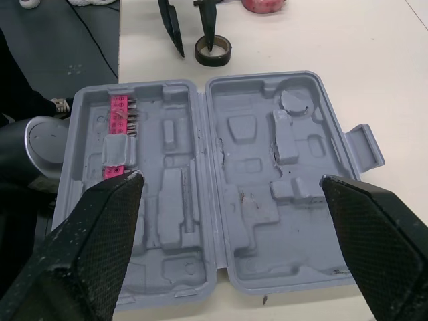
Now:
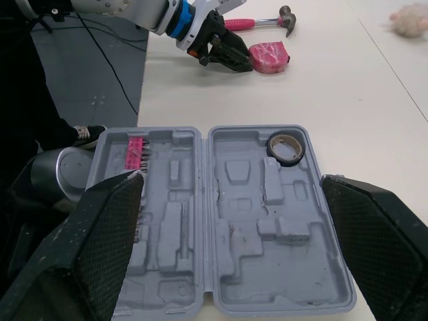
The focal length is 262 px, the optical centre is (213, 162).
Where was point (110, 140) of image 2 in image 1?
[87, 101]
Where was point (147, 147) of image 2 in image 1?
[134, 107]
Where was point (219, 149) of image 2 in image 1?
[219, 104]
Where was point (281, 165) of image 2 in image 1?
[293, 118]
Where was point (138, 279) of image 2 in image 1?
[137, 260]
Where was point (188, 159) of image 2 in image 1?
[184, 118]
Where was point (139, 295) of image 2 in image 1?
[141, 277]
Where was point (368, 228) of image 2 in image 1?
on the gripper
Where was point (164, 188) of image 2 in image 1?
[158, 153]
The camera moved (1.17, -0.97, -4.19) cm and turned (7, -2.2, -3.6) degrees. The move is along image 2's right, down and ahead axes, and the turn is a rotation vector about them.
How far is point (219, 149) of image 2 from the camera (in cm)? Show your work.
Match in image 1: (219, 104)
Lens distortion: small
Without the rotation = (219, 104) rotated by (-7, 2.2, 3.6) degrees = (231, 138)
Disparity in x = 231 - 219 = 12 px
Pixels from centre = 231 - 213 = 18 px
Depth = (focal length * move right - pixels from centre * move ahead) / disparity = (262 * 1.17 - 18 * (-4.19)) / 12 = (306.54 - (-75.42)) / 12 = 381.96 / 12 = 31.8 cm
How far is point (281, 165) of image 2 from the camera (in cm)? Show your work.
Match in image 1: (293, 118)
Lens distortion: small
Without the rotation = (293, 118) rotated by (-7, 2.2, 3.6) degrees = (305, 155)
Disparity in x = 305 - 281 = 24 px
Pixels from centre = 305 - 213 = 92 px
Depth = (focal length * move right - pixels from centre * move ahead) / disparity = (262 * 1.17 - 92 * (-4.19)) / 24 = (306.54 - (-385.48)) / 24 = 692.02 / 24 = 28.8 cm
